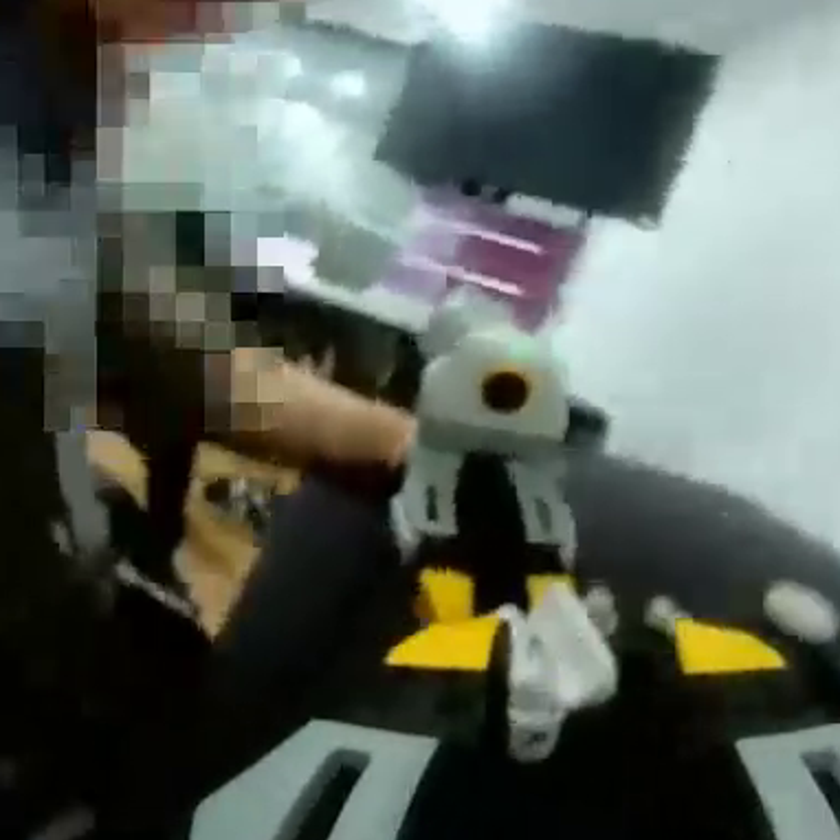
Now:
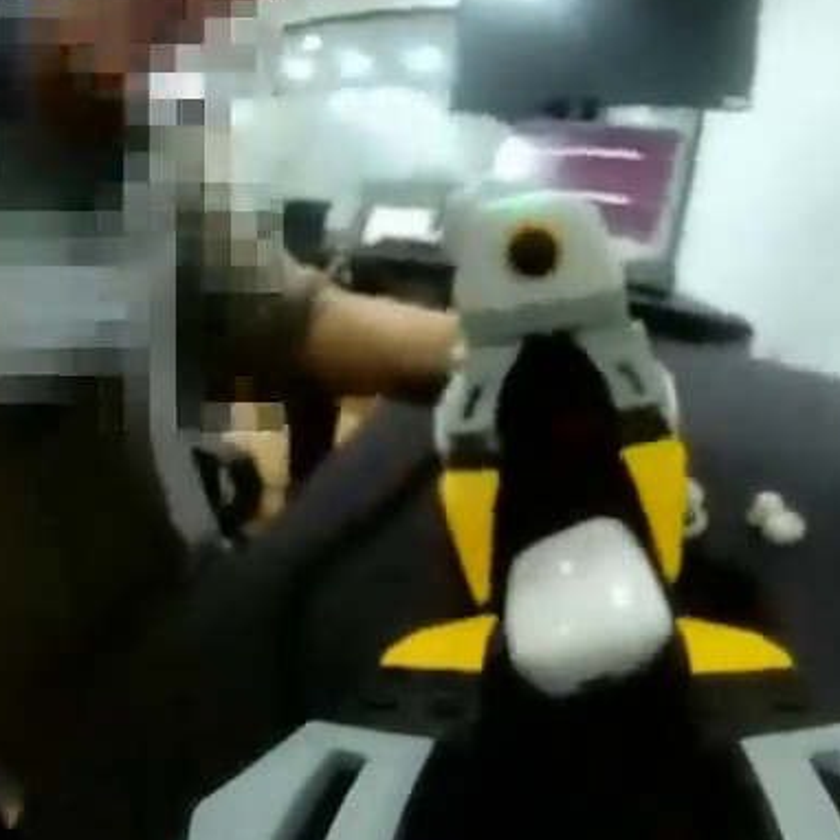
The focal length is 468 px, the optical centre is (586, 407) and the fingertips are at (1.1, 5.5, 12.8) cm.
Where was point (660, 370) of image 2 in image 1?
[567, 514]
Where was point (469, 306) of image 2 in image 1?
[433, 416]
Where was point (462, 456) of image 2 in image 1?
[430, 553]
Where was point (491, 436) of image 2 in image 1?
[454, 539]
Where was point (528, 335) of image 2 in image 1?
[473, 451]
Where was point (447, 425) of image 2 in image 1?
[411, 519]
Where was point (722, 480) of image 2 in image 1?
[619, 584]
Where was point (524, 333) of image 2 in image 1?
[473, 449]
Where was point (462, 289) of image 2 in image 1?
[430, 400]
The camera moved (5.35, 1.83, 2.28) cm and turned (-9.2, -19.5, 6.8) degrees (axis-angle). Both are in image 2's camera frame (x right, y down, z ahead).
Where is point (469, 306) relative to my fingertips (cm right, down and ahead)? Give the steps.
Same point in image 1: (433, 416)
Lens distortion: small
With the camera's turn undone = (433, 416) rotated by (9.2, 19.5, -6.8) degrees = (594, 349)
Shift in x = 594 − 469 = 125 px
Pixels from centre = 594 − 586 = 8 px
Depth = (focal length × move right − pixels from centre × move ahead) ÷ shift = (468 × 5.35 − 8 × 2.28) ÷ 125 = (2503.8 − 18.24) ÷ 125 = 2485.56 ÷ 125 = 19.9 cm
Right of the camera ≈ -5.2 cm
Down from the camera ≈ -4.5 cm
From the fingertips = (right, down, depth) − fingertips = (-5.2, -4.5, 19.9) − (1.1, 5.5, 12.8) = (-6.3, -10.0, 7.1) cm
Between the fingers? no
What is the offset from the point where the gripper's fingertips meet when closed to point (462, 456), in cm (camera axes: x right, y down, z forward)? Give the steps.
Same point in image 1: (430, 553)
Lens distortion: small
With the camera's turn undone = (430, 553) rotated by (9.2, 19.5, -6.8) degrees = (610, 476)
Shift in x = 610 − 462 = 148 px
Pixels from centre = 610 − 586 = 24 px
Depth = (focal length × move right − pixels from centre × move ahead) ÷ shift = (468 × 5.35 − 24 × 2.28) ÷ 148 = (2503.8 − 54.72) ÷ 148 = 2449.08 ÷ 148 = 16.5 cm
Right of the camera = (x − centre x) × depth ÷ focal length = (462 − 586) × 16.5 ÷ 468 = -4.4 cm
Down from the camera = (y − centre y) × depth ÷ focal length = (456 − 407) × 16.5 ÷ 468 = 1.7 cm
From the fingertips = (right, down, depth) − fingertips = (-4.4, 1.7, 16.5) − (1.1, 5.5, 12.8) = (-5.5, -3.8, 3.7) cm
Between the fingers? no
